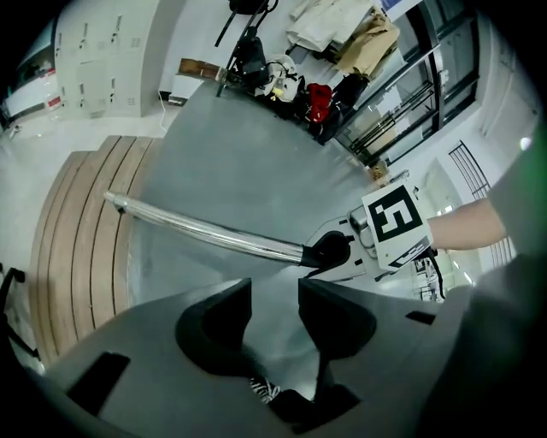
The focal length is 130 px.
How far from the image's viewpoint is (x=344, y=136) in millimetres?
2091

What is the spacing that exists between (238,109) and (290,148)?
0.464 m

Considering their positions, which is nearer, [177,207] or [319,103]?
[177,207]

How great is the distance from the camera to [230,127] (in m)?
0.603

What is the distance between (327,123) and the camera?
1.165 meters

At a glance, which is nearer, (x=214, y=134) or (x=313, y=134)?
(x=214, y=134)

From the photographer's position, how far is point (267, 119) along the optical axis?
0.897 meters

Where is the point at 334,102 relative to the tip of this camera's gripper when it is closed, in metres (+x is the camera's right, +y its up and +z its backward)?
(0.640, 1.274, -0.921)

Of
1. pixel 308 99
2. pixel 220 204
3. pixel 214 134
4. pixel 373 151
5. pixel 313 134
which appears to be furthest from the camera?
pixel 373 151

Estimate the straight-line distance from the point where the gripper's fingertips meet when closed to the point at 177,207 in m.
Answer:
0.354

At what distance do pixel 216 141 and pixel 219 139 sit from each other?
0.091 ft

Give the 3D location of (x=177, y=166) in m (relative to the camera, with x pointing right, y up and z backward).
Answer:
(-0.324, 0.168, -0.358)

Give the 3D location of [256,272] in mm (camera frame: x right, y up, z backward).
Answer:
(-50, -166, -362)

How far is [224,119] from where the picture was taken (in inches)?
23.95

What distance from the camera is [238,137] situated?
598 mm

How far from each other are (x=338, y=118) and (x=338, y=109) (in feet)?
0.371

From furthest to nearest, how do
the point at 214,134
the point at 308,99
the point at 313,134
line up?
1. the point at 313,134
2. the point at 308,99
3. the point at 214,134

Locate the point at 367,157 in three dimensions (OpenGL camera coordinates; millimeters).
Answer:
(2419, 1509, -2719)

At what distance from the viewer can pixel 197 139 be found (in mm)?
450

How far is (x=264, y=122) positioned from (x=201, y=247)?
3.112ft

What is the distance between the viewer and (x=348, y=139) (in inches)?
85.01

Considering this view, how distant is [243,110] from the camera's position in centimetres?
76.7

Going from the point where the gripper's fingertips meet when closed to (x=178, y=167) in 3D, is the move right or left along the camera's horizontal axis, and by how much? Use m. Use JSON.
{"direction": "left", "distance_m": 0.329}

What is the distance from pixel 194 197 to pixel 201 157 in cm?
18.1

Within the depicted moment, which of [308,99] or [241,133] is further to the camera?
[308,99]

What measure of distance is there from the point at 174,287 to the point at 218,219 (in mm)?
217
